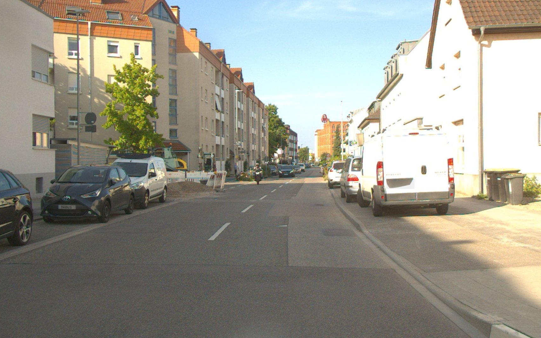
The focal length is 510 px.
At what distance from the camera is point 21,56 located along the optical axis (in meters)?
20.2

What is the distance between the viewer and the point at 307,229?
12.2 m

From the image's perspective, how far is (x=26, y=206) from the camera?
971cm

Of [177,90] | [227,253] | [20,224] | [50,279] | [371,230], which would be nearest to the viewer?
[50,279]

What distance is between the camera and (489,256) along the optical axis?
8.12 metres

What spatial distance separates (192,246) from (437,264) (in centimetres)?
434

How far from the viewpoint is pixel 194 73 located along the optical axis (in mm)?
50072

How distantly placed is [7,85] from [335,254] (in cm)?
1562

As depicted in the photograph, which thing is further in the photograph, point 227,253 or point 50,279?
point 227,253

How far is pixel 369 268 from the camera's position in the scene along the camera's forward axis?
7.56m

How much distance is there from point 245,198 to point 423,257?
577 inches

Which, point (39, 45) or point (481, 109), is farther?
point (39, 45)

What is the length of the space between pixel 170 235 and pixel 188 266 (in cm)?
340

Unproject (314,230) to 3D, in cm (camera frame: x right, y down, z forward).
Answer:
(100, 136, 1173)

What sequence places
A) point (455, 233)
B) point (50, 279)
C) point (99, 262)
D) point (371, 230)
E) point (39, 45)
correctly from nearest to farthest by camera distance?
point (50, 279), point (99, 262), point (455, 233), point (371, 230), point (39, 45)

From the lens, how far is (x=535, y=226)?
1096cm

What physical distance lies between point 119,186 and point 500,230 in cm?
989

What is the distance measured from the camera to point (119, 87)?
41579mm

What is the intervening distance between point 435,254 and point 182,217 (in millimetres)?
8153

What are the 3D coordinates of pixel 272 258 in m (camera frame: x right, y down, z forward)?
(0.03, 1.37, 8.23)

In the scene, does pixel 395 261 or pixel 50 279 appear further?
pixel 395 261

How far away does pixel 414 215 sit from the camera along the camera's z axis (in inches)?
542

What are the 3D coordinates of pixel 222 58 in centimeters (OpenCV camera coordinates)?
(-640, -1400, 6797)
